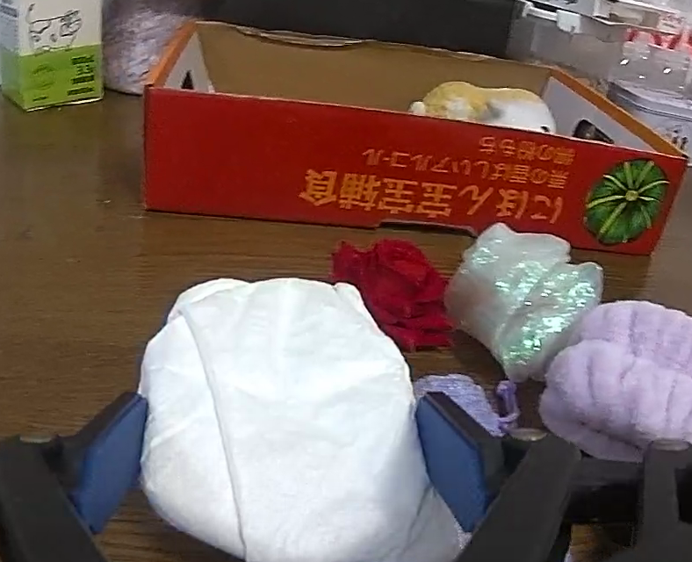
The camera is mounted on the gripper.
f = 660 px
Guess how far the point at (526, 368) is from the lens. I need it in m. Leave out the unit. 0.253
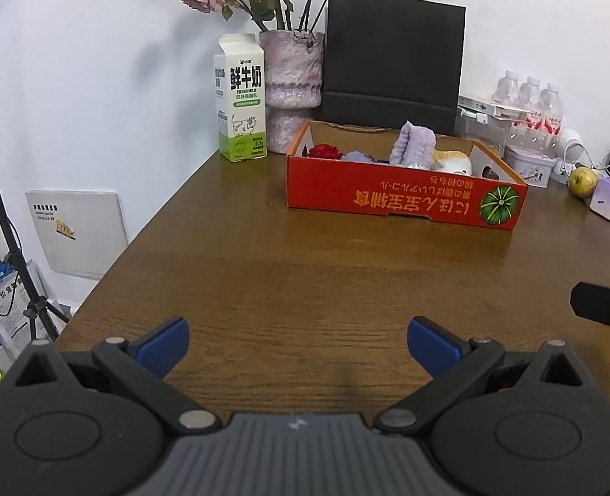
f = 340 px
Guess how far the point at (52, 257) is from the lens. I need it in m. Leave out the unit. 1.000
